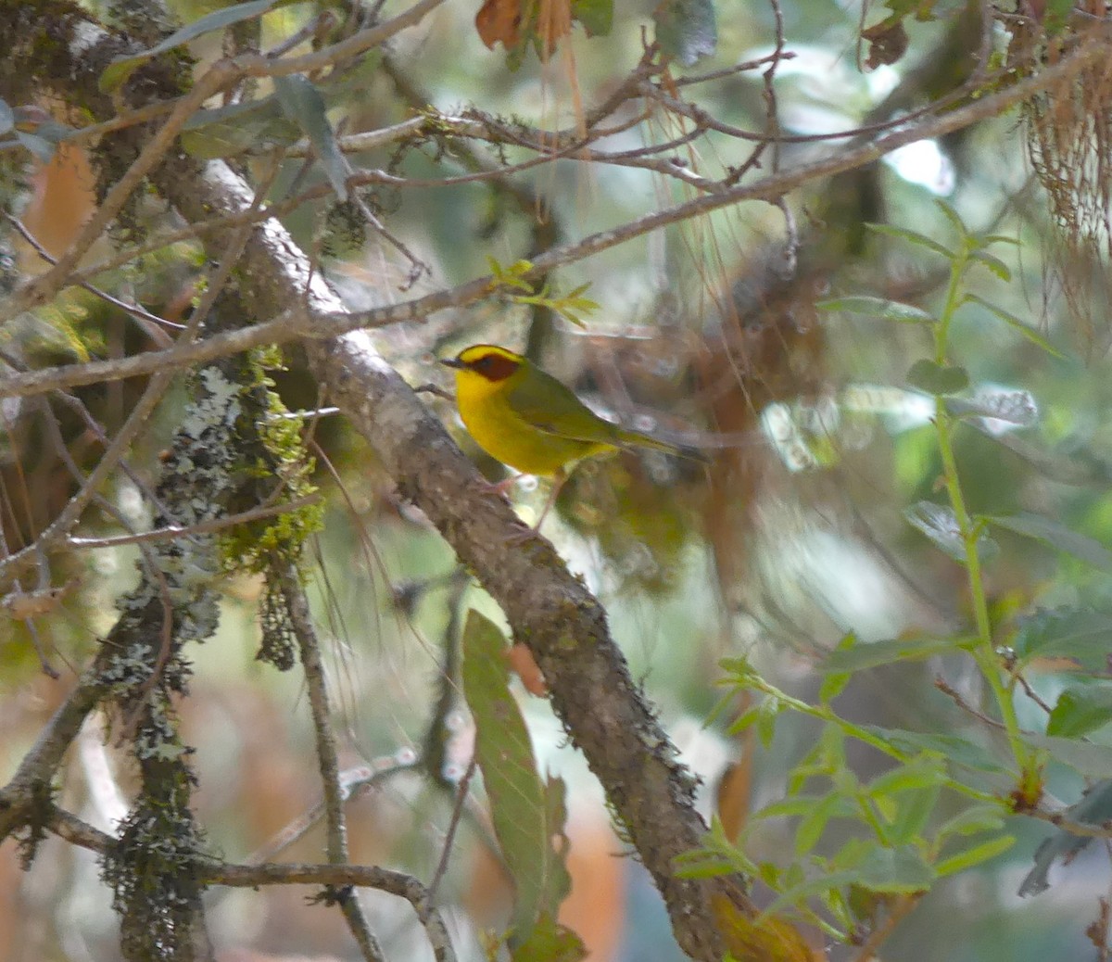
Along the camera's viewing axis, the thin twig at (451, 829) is 0.576 metres out.
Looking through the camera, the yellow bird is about 0.766 metres away.
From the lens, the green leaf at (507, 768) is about 0.609 metres away.
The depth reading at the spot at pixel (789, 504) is 0.779 metres.
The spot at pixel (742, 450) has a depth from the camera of 0.779 metres.
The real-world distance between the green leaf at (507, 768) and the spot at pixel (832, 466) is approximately 0.252 metres.
